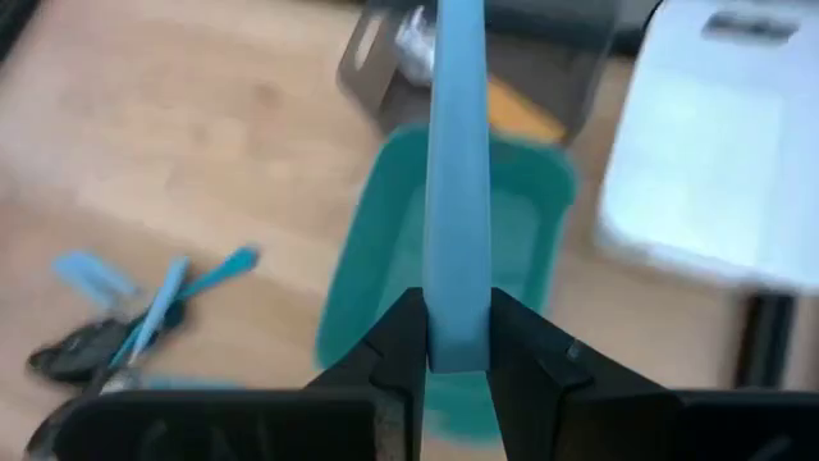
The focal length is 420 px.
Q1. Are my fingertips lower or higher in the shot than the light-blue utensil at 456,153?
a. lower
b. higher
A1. a.

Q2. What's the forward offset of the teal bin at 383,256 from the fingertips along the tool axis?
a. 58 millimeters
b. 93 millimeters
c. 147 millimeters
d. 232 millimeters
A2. d.

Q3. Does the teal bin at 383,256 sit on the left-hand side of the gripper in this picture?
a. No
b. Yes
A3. b.

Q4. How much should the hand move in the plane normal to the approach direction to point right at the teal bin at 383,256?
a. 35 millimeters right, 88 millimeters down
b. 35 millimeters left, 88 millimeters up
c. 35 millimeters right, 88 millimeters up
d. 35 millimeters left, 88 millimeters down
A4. d.

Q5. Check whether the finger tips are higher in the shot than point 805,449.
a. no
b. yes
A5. b.

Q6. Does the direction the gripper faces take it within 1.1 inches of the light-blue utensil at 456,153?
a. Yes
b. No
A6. b.

